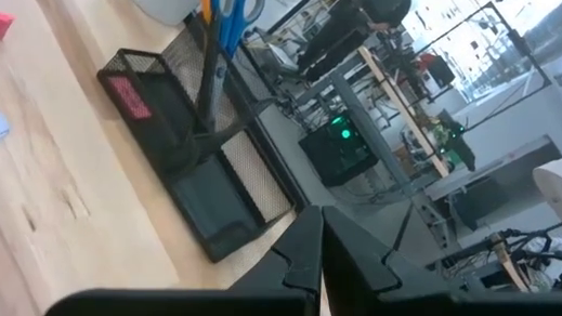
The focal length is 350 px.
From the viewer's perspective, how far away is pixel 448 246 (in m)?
4.41

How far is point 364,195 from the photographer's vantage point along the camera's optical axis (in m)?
3.26

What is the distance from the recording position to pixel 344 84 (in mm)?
2982

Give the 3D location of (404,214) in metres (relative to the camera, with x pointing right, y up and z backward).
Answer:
(1.468, -0.675, -4.148)

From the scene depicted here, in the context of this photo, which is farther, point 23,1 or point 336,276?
point 23,1

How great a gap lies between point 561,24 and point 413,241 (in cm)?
252.8

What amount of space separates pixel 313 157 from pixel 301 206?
2.43m

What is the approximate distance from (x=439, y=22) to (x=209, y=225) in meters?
3.62

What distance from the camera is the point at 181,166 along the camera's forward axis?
0.990 feet

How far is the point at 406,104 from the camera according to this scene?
108.34 inches

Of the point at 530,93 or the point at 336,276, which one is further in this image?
the point at 530,93

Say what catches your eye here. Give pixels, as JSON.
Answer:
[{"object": "organizer", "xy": [199, 146]}]

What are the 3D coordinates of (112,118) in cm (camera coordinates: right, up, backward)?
(-14.9, 3.5, -31.1)

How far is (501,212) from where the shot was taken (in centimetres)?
419.2

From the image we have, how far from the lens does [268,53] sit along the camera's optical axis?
128.41 inches

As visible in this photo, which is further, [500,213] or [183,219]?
[500,213]

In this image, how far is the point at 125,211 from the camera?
10.65 inches

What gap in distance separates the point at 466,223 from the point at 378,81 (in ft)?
8.69
